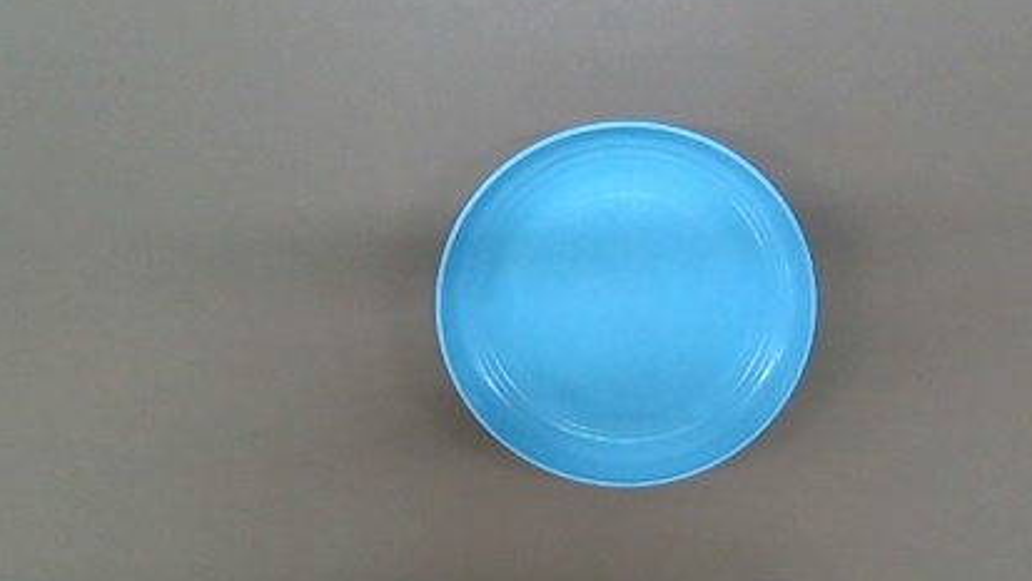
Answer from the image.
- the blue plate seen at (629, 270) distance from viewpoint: 52 centimeters
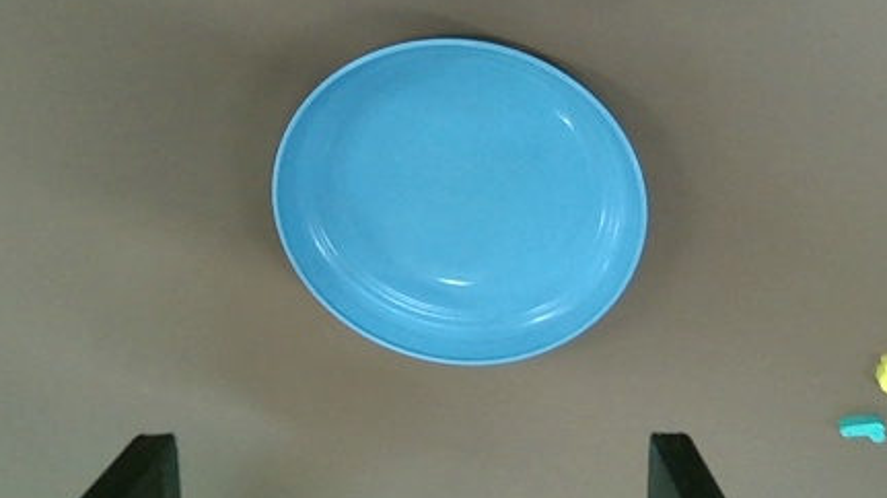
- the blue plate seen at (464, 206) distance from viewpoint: 44 centimeters
